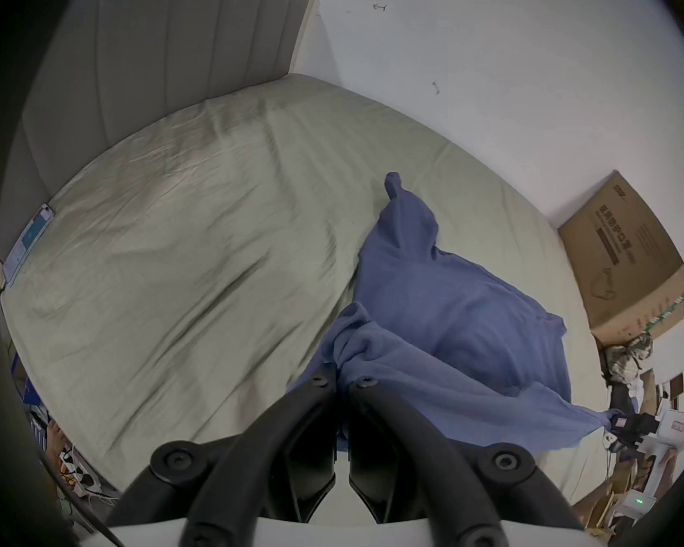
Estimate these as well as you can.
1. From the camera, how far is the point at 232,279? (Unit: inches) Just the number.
9.4
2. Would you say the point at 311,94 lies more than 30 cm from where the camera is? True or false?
True
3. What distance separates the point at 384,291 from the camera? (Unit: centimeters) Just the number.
27.6
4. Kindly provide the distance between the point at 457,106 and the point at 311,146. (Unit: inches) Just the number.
27.8
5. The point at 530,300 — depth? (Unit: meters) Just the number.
0.388
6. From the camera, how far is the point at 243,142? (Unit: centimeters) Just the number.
36.4
